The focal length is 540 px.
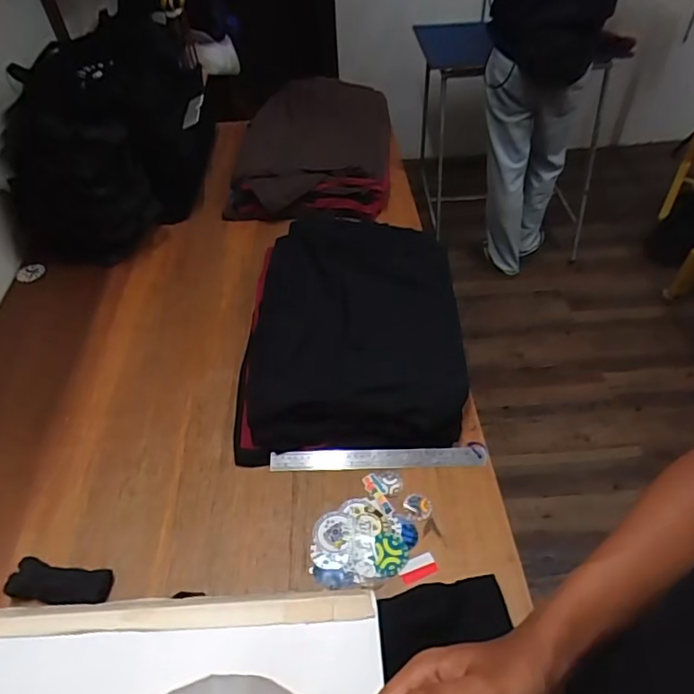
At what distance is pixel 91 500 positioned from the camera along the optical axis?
2.578 ft

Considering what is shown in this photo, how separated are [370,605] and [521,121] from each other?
6.045 feet

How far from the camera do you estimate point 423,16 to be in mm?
2227

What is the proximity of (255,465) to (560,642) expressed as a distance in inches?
21.31

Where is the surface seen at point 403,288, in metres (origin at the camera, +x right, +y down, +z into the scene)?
(0.108, -0.113, 1.033)

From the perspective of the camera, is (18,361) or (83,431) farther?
(18,361)

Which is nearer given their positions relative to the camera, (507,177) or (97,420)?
(97,420)

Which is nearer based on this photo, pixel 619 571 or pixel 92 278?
pixel 619 571

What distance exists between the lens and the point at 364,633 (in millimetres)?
509

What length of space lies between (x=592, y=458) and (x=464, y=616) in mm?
1249

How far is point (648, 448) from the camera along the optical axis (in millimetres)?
1728

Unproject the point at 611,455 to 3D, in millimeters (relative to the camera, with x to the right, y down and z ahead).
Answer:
(845, 346, 1716)

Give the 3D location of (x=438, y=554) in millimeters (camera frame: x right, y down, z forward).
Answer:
(124, 281, 725)

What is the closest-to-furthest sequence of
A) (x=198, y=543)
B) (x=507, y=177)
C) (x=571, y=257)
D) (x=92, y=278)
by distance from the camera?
(x=198, y=543) → (x=92, y=278) → (x=507, y=177) → (x=571, y=257)

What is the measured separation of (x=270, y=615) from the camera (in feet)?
1.715

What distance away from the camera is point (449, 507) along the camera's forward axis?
0.771 m

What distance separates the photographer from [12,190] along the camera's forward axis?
1.126m

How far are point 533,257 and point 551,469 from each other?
42.45 inches

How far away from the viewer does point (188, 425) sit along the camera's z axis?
879 millimetres

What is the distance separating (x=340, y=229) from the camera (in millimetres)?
1099

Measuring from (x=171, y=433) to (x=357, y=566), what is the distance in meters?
0.371

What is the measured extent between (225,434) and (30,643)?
40.0cm

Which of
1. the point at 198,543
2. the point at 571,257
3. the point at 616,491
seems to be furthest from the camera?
the point at 571,257
